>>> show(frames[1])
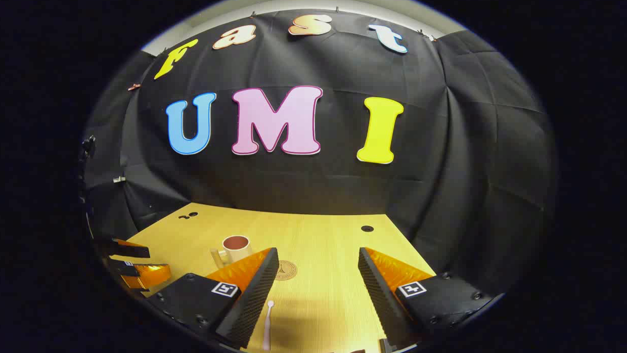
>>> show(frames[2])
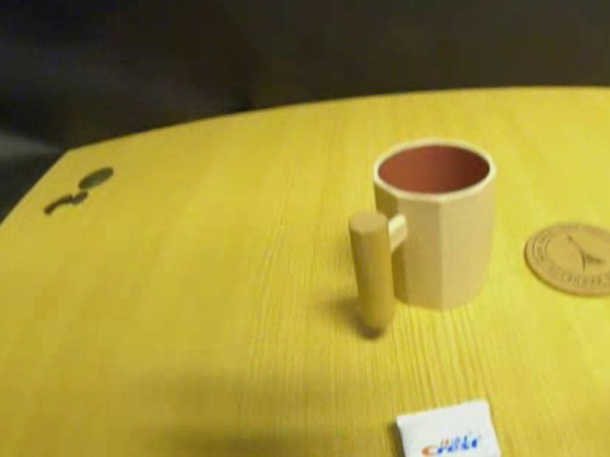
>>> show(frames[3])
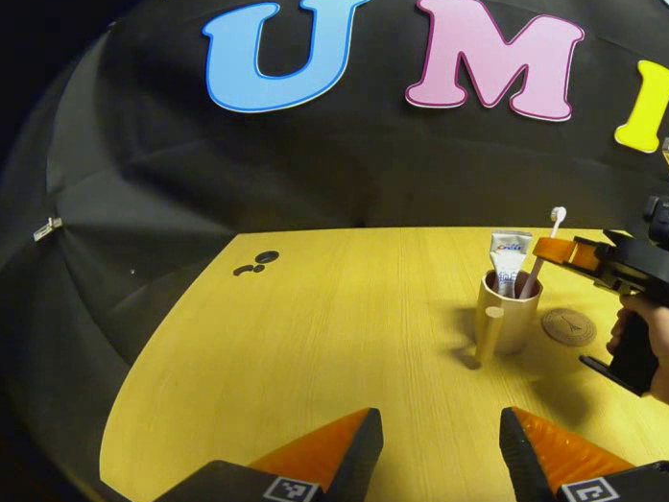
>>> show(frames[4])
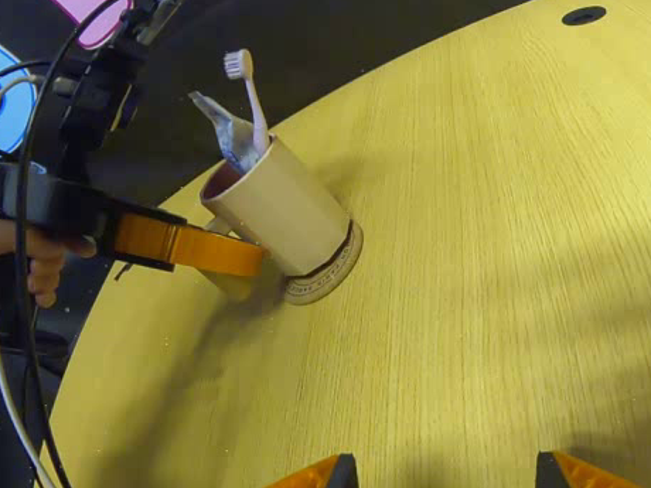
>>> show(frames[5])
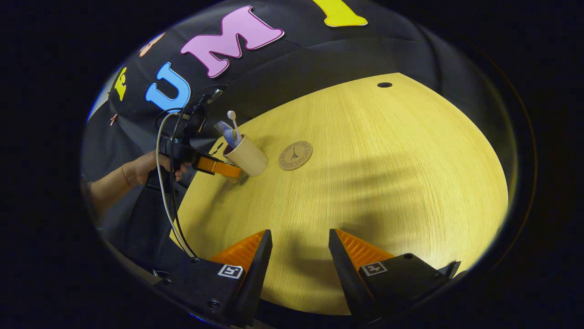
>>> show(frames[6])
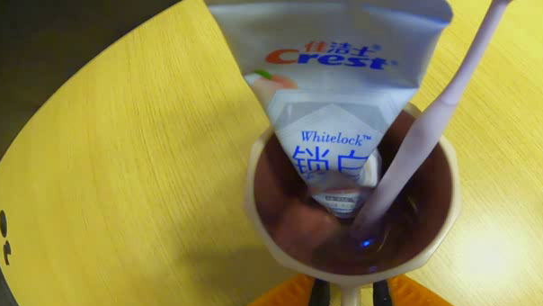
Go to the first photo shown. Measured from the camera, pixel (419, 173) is sixty-five centimetres away.
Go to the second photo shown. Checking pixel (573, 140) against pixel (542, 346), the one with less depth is pixel (542, 346).
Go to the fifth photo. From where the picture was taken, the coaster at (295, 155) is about thirty-three centimetres away.
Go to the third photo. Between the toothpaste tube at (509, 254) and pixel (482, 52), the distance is forty-four centimetres.
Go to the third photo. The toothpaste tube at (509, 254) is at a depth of thirty-two centimetres.
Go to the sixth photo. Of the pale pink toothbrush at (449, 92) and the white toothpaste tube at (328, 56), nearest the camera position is the white toothpaste tube.
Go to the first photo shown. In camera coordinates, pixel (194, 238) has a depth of forty-four centimetres.
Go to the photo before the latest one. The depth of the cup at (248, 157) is thirty-two centimetres.
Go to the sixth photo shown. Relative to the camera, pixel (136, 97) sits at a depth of thirty centimetres.
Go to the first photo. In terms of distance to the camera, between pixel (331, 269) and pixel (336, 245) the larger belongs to pixel (336, 245).
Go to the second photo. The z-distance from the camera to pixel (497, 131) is fifty centimetres.
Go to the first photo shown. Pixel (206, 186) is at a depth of sixty-seven centimetres.
